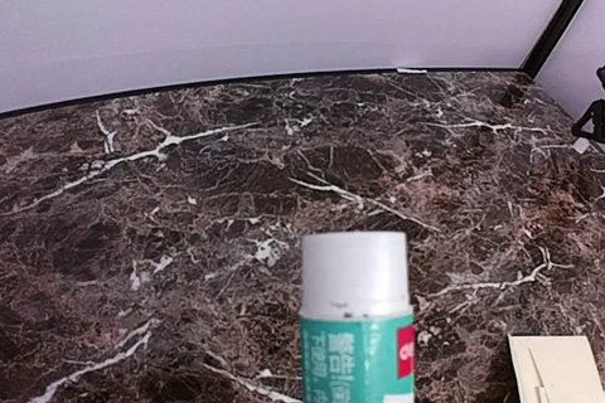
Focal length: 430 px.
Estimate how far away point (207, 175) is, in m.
0.411
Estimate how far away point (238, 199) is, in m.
0.404
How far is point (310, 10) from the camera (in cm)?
53.1
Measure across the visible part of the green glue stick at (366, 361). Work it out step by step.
True span ≈ 2.2 cm
Opposite edges: (301, 361), (415, 361)
Span in the image = 415 - 301 = 114 px
